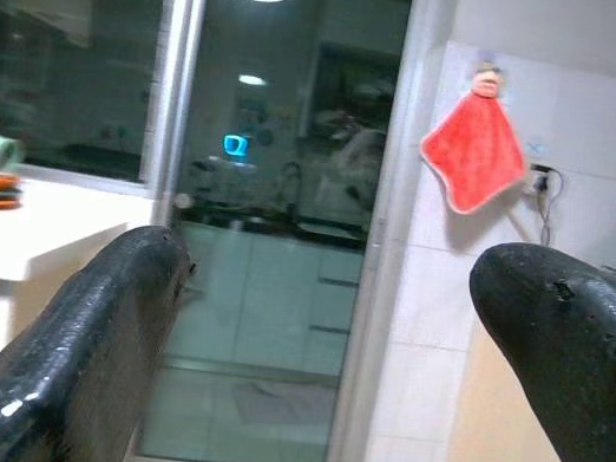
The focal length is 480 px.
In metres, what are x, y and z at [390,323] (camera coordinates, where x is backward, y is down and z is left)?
(-1.106, 0.212, -0.186)

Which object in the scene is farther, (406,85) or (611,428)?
(406,85)

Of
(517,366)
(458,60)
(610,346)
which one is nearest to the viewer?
(610,346)

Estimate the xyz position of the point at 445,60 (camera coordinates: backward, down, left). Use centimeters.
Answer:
(-98.6, -35.6, -28.6)

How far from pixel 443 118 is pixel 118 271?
101.1 centimetres

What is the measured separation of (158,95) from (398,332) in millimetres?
778

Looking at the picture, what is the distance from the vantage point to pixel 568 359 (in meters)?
0.076

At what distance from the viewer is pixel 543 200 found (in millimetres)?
1024

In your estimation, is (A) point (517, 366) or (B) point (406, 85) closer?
(A) point (517, 366)

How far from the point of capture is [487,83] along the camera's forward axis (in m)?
0.975

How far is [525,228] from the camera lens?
104.4 cm

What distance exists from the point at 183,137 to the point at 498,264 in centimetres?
115.2

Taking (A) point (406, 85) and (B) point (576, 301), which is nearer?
(B) point (576, 301)

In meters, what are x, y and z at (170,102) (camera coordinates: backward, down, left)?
(-1.087, -0.301, 0.324)

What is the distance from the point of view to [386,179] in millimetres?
1124

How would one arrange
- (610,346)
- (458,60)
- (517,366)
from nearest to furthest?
(610,346) → (517,366) → (458,60)

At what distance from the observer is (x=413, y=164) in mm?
1063

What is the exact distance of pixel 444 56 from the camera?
0.991m

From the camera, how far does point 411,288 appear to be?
42.16 inches

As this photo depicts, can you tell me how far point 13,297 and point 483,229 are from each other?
0.896 m

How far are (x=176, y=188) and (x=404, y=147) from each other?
58.0cm

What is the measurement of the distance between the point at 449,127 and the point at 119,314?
99.6 centimetres

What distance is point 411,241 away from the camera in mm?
1047
